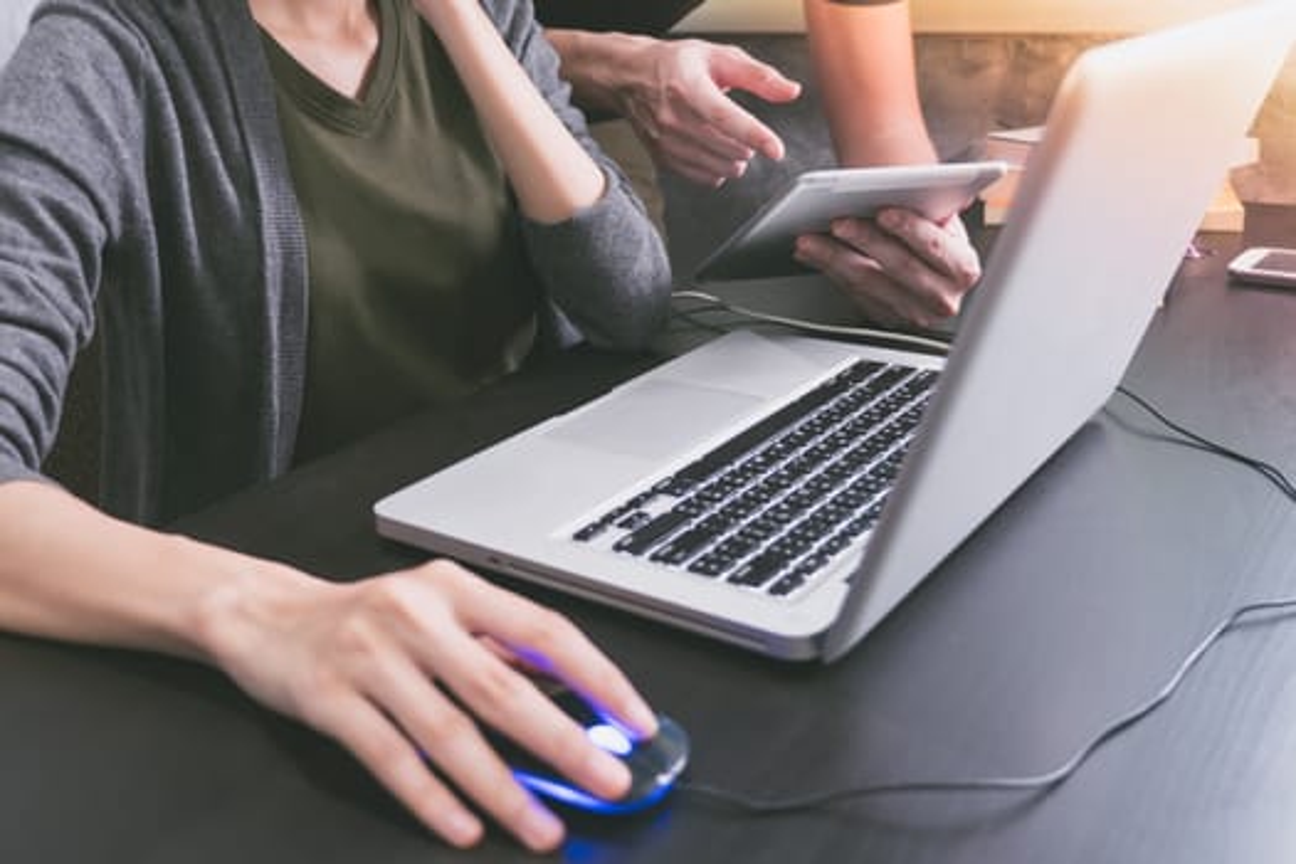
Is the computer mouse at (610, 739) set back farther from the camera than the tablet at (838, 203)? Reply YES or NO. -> NO.
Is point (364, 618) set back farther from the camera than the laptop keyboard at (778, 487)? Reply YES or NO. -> NO.
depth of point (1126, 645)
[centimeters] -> Around 98.7 cm.
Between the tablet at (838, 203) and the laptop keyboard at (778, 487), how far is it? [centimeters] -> Around 29.0 cm.
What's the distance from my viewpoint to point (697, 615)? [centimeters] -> Around 98.1 cm.
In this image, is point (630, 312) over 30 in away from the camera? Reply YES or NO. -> YES.
